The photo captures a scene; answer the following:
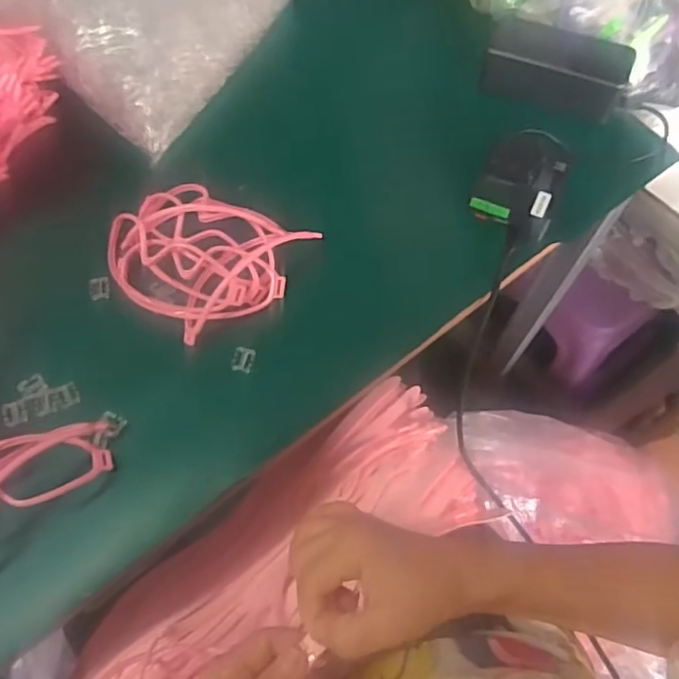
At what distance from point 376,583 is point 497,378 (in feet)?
2.826

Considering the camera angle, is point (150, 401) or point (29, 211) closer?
point (150, 401)

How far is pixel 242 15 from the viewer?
0.581 metres

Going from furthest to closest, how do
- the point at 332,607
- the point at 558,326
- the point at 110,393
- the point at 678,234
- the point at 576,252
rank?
the point at 558,326 → the point at 576,252 → the point at 678,234 → the point at 110,393 → the point at 332,607

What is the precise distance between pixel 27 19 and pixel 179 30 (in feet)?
0.514

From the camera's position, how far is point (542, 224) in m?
0.486

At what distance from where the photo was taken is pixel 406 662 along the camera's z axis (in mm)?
415

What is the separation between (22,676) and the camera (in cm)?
77.0

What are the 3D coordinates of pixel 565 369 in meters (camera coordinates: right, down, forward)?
(0.426, 0.056, 1.078)

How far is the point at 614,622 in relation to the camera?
1.080 ft

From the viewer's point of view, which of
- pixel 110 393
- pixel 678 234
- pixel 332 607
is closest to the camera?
pixel 332 607

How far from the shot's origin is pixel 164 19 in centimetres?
54.6

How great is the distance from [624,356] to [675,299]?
18.18 inches

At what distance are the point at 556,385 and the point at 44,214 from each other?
91.5cm

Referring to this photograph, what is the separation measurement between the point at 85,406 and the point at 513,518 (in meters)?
0.414

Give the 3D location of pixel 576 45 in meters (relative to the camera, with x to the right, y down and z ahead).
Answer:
(0.221, -0.275, 0.535)

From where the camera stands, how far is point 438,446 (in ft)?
1.889

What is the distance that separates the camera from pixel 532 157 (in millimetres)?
479

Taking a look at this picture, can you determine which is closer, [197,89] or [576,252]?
[197,89]

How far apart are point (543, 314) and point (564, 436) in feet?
0.677

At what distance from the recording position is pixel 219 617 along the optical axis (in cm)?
51.1

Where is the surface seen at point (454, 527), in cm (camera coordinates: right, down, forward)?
(10.6, 17.4, 52.9)

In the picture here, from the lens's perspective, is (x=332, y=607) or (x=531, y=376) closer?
(x=332, y=607)
